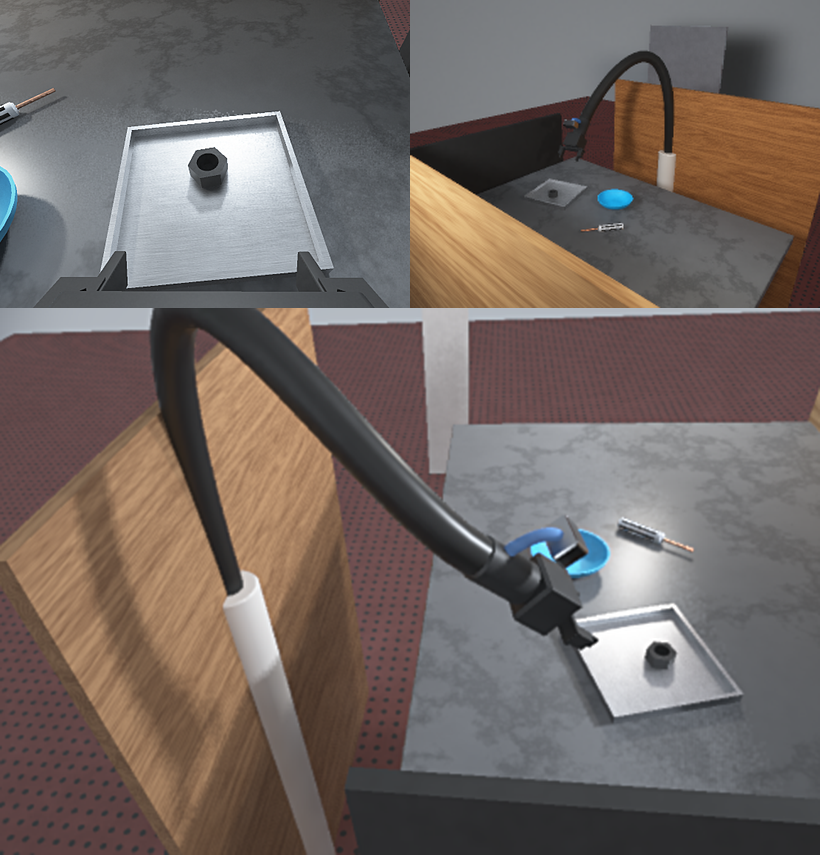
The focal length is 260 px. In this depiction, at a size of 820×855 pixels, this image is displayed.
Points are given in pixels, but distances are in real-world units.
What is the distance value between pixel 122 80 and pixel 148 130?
0.124m

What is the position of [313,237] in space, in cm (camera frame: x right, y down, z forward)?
(8.4, 6.5, 20.1)

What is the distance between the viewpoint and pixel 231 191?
238 millimetres

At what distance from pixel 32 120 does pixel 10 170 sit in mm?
77

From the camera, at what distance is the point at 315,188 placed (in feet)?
0.769

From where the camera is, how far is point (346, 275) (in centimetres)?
19.0

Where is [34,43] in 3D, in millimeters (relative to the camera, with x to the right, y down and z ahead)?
(-297, -193, 462)

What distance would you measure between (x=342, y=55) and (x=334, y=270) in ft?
0.959

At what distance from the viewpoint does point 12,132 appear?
1.057 feet

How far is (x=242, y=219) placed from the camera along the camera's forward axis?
0.221 m

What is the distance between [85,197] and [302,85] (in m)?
0.278

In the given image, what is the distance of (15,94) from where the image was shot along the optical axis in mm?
371

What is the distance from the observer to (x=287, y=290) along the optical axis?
0.188 metres

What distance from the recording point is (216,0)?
504 millimetres

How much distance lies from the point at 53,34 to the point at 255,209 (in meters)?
0.481

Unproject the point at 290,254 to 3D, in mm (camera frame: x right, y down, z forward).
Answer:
(66, 76, 200)

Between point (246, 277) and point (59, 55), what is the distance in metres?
0.436

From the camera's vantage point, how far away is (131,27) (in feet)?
1.524
